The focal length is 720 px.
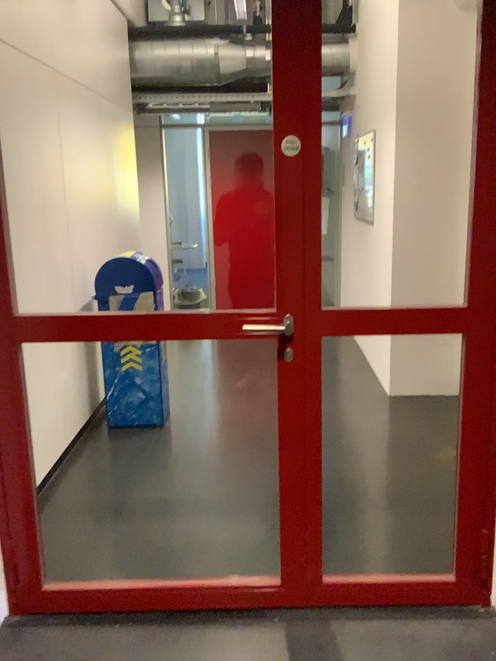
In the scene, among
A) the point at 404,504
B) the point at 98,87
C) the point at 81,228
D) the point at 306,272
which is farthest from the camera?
the point at 98,87

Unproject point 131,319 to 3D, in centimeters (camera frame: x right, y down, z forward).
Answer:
(-38, -4, 239)

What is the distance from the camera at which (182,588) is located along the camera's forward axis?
2617mm

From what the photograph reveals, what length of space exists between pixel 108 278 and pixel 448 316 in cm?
254

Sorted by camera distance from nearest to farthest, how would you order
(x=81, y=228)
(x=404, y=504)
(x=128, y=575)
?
(x=128, y=575), (x=404, y=504), (x=81, y=228)

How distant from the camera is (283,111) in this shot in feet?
7.27

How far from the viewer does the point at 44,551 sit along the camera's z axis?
297 centimetres

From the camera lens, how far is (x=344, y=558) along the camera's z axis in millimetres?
2880

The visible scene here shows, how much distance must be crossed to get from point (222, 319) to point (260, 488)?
1551mm

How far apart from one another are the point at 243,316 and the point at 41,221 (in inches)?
67.5

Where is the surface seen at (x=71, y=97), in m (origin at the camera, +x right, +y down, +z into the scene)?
(-1.05, -1.38, 4.38)

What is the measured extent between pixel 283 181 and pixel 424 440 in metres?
2.52

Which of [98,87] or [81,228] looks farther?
[98,87]

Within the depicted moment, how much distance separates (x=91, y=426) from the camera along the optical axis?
450 centimetres

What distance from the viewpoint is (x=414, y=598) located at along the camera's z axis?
2.54 metres

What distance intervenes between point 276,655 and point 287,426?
2.43ft

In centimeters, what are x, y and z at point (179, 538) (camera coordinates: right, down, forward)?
(-30, 91, 314)

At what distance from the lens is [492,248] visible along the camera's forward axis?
2.30m

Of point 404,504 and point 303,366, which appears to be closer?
point 303,366

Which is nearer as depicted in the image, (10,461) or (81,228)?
(10,461)

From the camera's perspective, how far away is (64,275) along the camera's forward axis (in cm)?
429

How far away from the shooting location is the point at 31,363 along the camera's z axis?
3.58 metres

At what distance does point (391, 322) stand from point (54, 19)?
287cm
